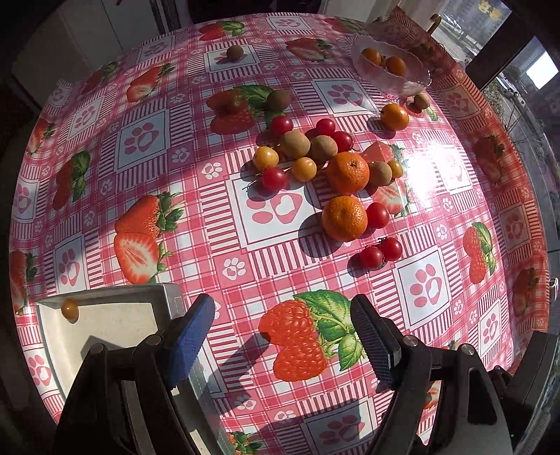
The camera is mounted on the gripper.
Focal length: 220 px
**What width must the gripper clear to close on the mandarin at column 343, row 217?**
4 centimetres

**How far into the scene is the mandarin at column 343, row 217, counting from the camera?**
16 centimetres

